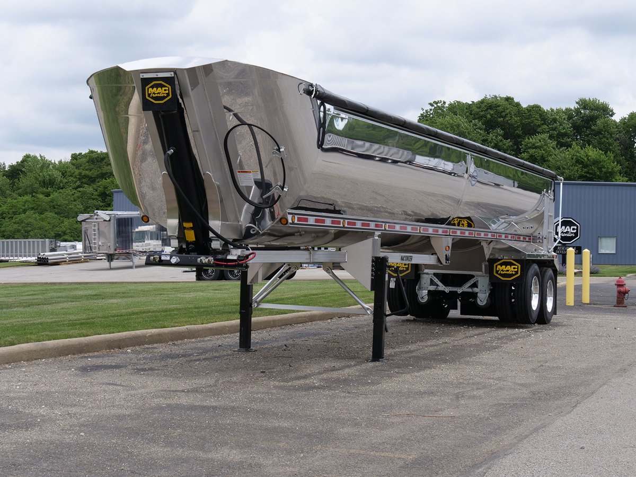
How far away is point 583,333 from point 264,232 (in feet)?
24.4

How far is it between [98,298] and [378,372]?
1088cm

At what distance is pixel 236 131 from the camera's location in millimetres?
8078

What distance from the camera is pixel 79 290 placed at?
2111 centimetres

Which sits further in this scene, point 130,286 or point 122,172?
point 130,286

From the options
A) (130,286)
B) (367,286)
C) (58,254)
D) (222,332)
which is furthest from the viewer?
(58,254)

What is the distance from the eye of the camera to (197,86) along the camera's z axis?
786 cm

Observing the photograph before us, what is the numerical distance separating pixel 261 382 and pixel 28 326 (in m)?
5.06

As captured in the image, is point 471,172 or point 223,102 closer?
point 223,102

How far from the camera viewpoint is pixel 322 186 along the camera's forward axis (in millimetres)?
8672

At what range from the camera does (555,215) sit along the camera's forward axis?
43812 mm

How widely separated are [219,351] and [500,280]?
241 inches

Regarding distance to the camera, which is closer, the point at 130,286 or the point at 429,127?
the point at 429,127

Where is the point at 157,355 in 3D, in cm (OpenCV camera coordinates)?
(-212, 154, 1014)

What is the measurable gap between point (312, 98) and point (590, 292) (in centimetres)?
1845

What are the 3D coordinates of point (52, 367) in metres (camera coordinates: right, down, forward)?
(-3.13, 1.52, 9.07)

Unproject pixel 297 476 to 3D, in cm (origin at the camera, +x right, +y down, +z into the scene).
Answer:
(-13, 153, 495)

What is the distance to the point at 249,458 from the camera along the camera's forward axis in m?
5.35

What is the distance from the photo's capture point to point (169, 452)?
5.44 meters

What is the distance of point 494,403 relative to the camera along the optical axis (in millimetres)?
7344

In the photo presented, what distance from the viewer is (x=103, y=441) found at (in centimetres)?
573

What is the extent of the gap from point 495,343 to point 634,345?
2074 mm

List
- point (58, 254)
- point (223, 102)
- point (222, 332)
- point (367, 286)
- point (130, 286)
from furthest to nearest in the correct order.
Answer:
point (58, 254), point (130, 286), point (222, 332), point (367, 286), point (223, 102)
